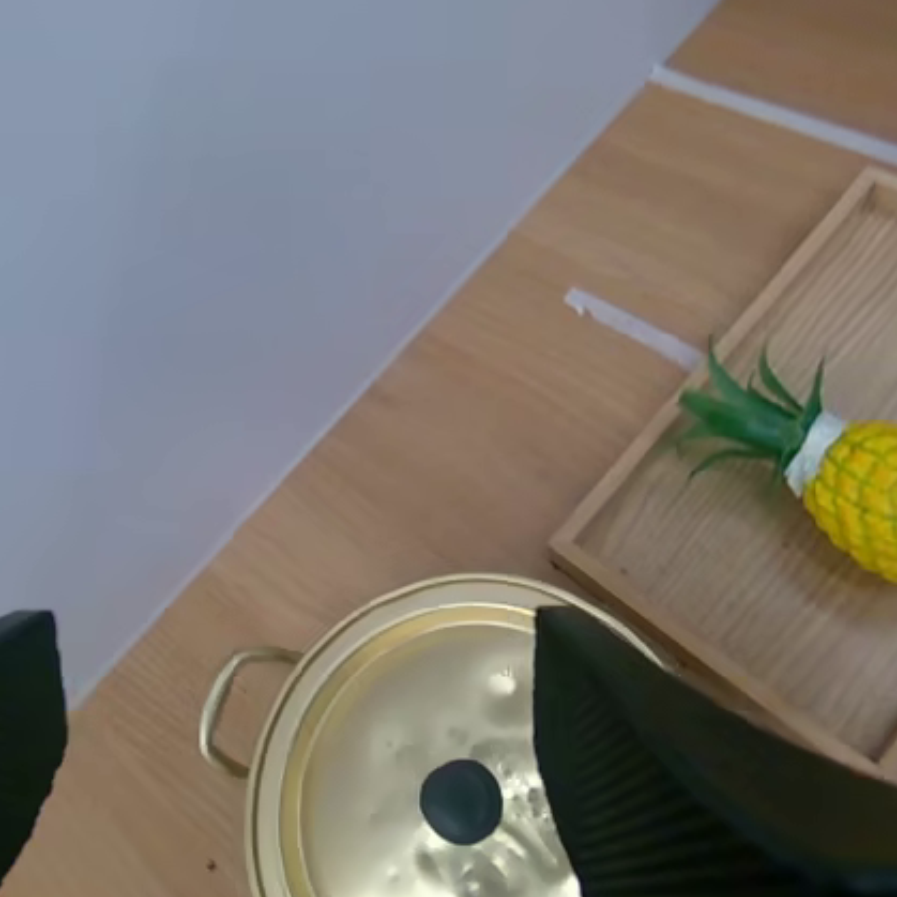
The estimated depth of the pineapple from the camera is thirty-one centimetres.
